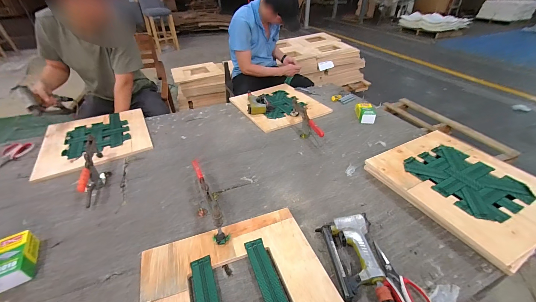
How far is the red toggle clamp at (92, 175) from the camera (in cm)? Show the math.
Endpoints: (91, 134), (86, 207)
Real size ≈ 25.6 cm
Apparent size = sqrt((91 - 86)^2 + (207 - 134)^2) = 73 px
Focal length ≈ 230 px
Distance = focal length * real size / apparent size = 230 * 25.6 / 73 = 80.7 cm
